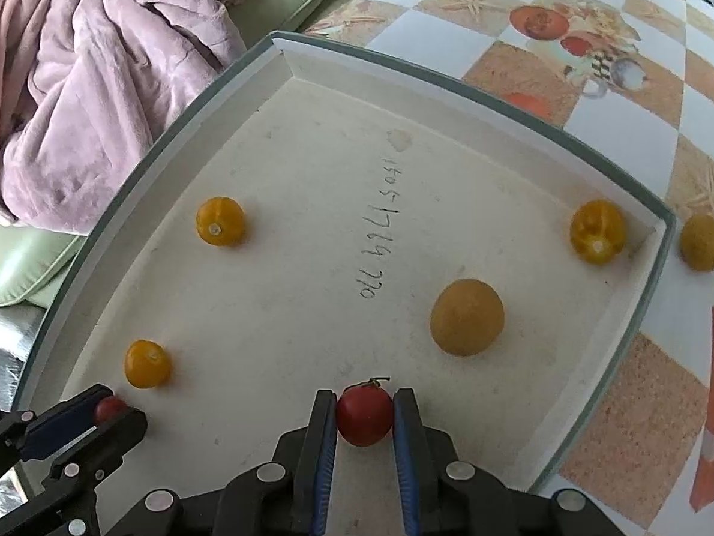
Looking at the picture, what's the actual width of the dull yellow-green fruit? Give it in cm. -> 2.4 centimetres.
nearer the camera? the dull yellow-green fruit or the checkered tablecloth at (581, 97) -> The dull yellow-green fruit.
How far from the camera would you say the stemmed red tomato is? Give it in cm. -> 11.1 centimetres.
